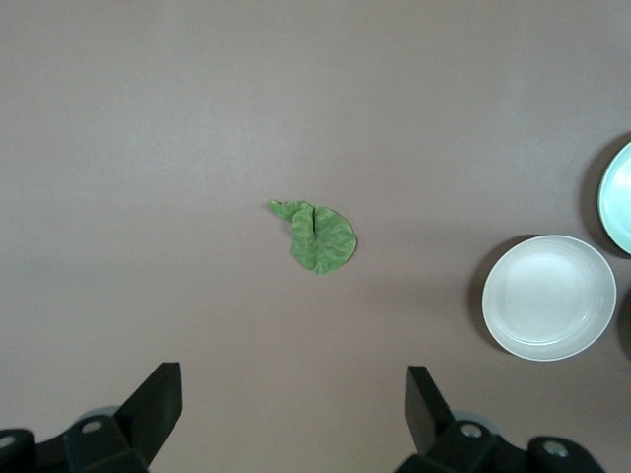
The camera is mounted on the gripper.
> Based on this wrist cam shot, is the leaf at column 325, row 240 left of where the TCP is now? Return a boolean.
false
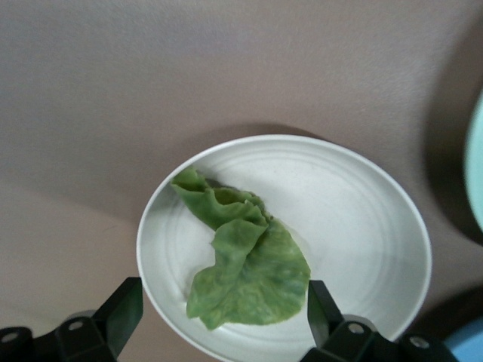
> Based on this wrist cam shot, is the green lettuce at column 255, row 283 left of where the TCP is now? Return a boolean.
false
